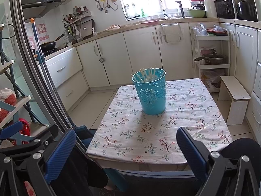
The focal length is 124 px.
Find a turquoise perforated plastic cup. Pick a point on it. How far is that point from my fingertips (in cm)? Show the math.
Where the fingertips would meet: at (127, 129), depth ≈ 12.9 cm
Turquoise perforated plastic cup: at (151, 94), depth ≈ 43.3 cm
Forward = object depth − fingertip depth = 43.3 − 12.9 = 30.4 cm
Right of the fingertips ≈ 8.9 cm
Down from the fingertips ≈ -4.0 cm
Straight-line distance = √(forward² + right² + down²) = √(30.4² + 8.9² + (-4.0)²) = 31.9 cm
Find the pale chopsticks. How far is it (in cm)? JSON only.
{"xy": [146, 75], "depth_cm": 50.1}
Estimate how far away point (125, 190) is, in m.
0.57
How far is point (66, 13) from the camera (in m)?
1.69
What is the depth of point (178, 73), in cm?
134.1
